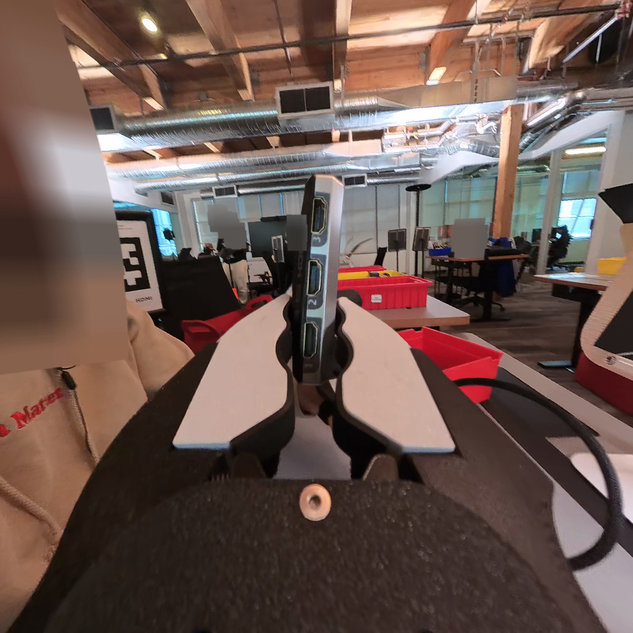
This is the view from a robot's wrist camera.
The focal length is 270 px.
**Question:** Which is closer: the spot at pixel (547, 418), the spot at pixel (391, 33)? Format: JSON
**Answer:** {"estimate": "spot at pixel (547, 418)"}

**Question:** If I'm looking through this camera, how far away is the spot at pixel (236, 113) in metres? Format: JSON
**Answer:** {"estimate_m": 3.28}

**Question:** Give me the depth of the spot at pixel (410, 112). I need it in metres. Format: JSON
**Answer:** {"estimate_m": 3.39}

**Question:** nearer the camera? the spot at pixel (186, 512) or the spot at pixel (178, 109)
Format: JSON
**Answer:** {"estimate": "spot at pixel (186, 512)"}

**Question:** I want to know how far the spot at pixel (629, 130) is from the camera. I need it in metres. Format: JSON
**Answer:** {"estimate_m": 3.52}

**Question:** How far is the spot at pixel (629, 130) away from the spot at pixel (178, 109) in metres? Format: JSON
**Answer:** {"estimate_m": 5.88}

**Question:** The spot at pixel (236, 113) to the spot at pixel (391, 33), how far in metres? Format: JSON
**Answer:** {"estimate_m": 1.88}

